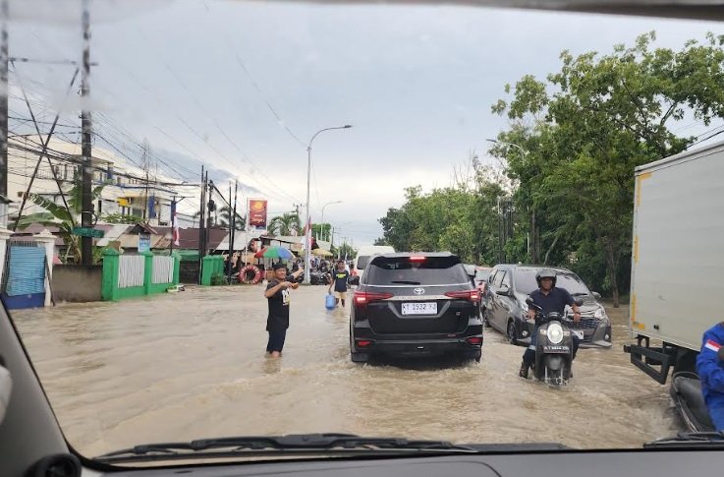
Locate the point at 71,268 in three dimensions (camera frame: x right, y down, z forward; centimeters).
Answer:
(-949, 99, 1875)

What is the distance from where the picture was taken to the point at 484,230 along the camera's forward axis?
1641 inches

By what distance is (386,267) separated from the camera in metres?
7.49

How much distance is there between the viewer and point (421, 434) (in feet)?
16.2

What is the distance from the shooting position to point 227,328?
13172mm

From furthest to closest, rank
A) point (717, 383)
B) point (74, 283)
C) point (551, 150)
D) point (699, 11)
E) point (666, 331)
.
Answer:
point (551, 150) > point (74, 283) > point (666, 331) > point (717, 383) > point (699, 11)

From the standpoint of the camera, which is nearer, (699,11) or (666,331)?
(699,11)

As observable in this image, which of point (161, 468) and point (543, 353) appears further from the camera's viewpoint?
point (543, 353)

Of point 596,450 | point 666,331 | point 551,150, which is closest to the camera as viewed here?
point 596,450

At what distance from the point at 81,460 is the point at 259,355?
7.53 metres

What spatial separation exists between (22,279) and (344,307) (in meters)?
9.15

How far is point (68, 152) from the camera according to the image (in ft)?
30.0

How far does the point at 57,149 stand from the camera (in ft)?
26.1

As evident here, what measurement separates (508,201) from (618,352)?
23235 millimetres

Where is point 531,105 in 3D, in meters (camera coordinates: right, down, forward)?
(6.93, -5.40, 23.42)

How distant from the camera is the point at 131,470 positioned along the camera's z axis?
1985mm

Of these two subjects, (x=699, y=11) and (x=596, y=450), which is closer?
(x=699, y=11)

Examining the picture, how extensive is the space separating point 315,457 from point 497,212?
3426cm

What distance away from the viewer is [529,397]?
639 centimetres

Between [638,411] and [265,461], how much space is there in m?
5.15

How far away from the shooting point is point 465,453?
219cm

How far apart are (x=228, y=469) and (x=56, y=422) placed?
1.93 feet

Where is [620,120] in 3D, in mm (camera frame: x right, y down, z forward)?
(8027, -3663, 17859)
